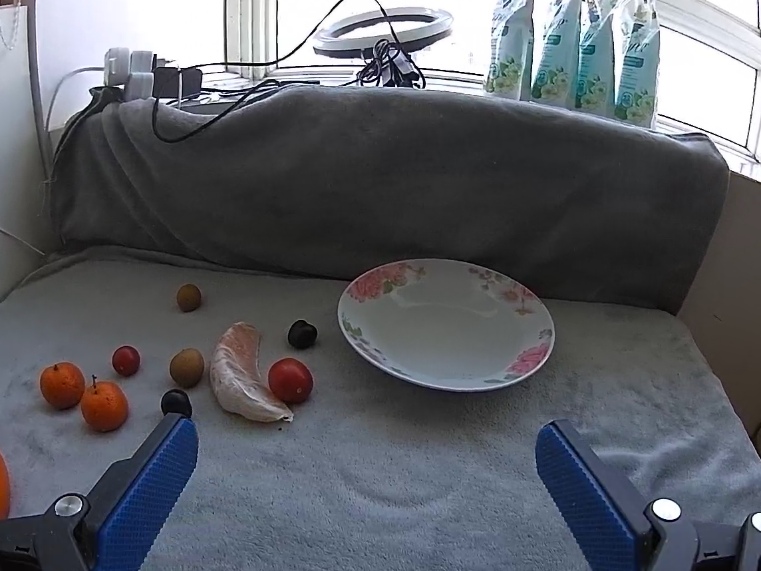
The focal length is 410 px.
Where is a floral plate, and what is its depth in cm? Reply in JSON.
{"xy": [436, 323], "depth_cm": 35.6}
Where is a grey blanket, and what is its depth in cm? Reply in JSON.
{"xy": [314, 182], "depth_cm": 36.5}
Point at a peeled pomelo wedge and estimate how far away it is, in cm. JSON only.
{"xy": [241, 392], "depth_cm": 26.1}
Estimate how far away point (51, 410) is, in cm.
25.4
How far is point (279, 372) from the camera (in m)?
0.280
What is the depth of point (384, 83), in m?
0.357
